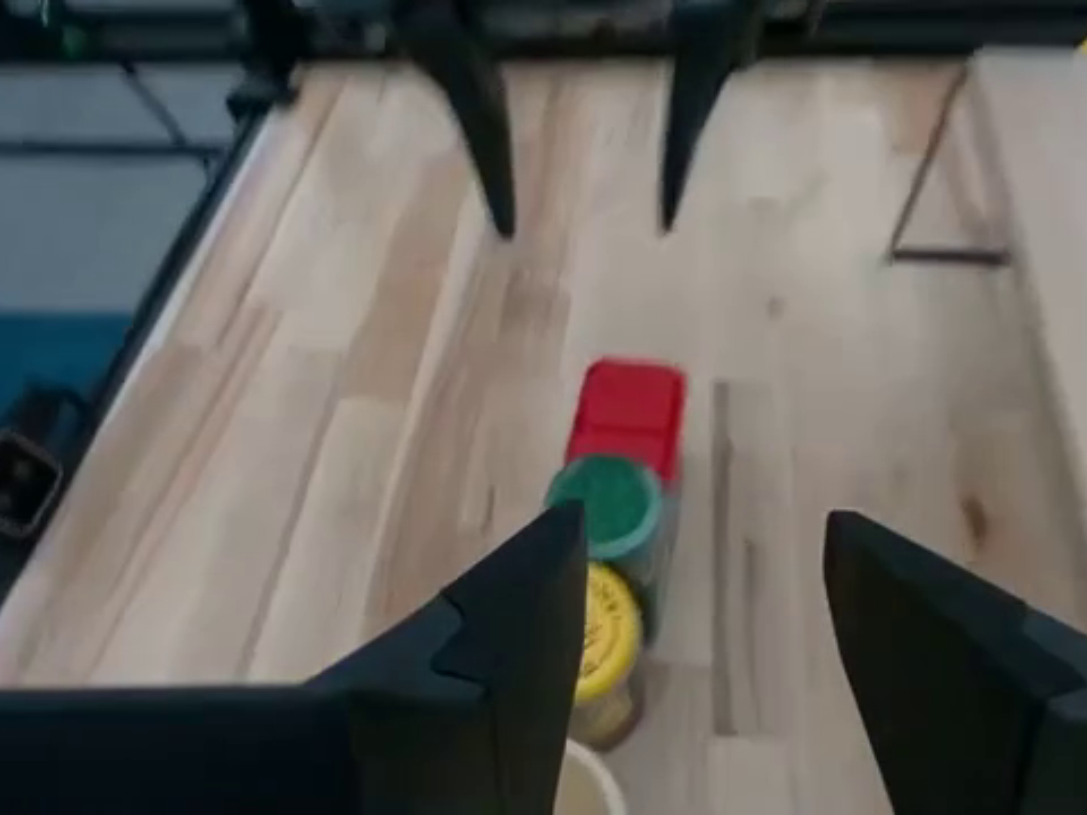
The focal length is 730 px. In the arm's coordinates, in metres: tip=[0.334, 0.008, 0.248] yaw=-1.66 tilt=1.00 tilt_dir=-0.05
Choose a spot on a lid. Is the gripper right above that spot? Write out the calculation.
Lid: pixel (610, 612)
Going straight down, the gripper lands at: (703, 806)
Gap right in the image ~ -0.030 m
Gap up in the image ~ 0.043 m
Image right, in the arm's axes = (cos(yaw), sin(yaw)) = (cos(-1.66), sin(-1.66)) = (-0.089, -0.996)
Image up, in the arm's axes = (-sin(yaw), cos(yaw)) = (0.996, -0.089)
Move = gap right * image right + gap up * image up = -0.030 * (-0.089, -0.996) + 0.043 * (0.996, -0.089) = (0.045, 0.026) m
New position = tip + move = (0.334, 0.008) + (0.045, 0.026) = (0.379, 0.034) m
Distance to move = sqrt(0.045**2 + 0.026**2) = 0.052 m
Lined up (within 0.02 m)? 0.052 >= 0.02, so no
